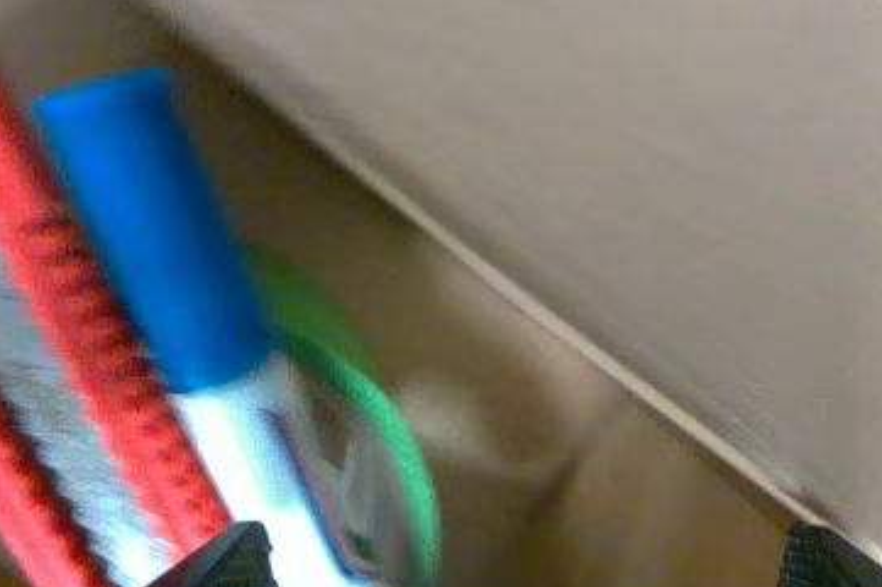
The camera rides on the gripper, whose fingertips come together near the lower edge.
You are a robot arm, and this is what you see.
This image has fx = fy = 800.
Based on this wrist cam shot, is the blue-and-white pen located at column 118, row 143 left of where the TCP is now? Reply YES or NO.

YES

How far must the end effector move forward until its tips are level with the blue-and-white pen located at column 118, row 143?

Approx. 1.9 centimeters.

